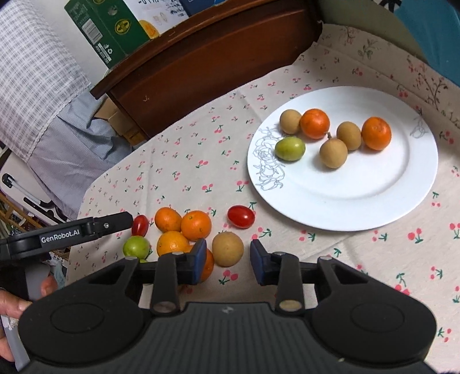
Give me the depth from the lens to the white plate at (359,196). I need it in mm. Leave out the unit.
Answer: 154
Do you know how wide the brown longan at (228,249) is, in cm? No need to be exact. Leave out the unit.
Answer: 3
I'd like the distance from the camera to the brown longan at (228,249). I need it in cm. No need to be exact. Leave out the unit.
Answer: 17
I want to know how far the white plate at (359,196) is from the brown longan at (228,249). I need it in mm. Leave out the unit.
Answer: 117
